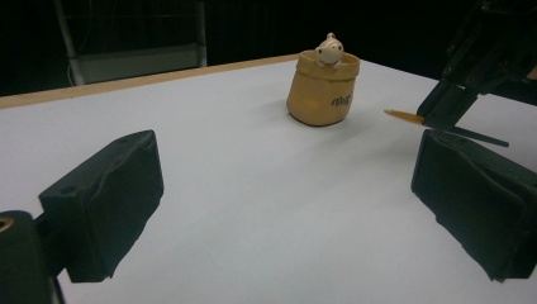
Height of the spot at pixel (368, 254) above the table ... 0.000 meters
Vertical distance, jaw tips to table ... 0.103 meters
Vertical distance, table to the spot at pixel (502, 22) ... 0.140 meters
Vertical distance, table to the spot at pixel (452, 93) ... 0.085 meters
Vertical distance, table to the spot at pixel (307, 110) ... 0.021 meters
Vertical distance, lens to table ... 0.157 meters
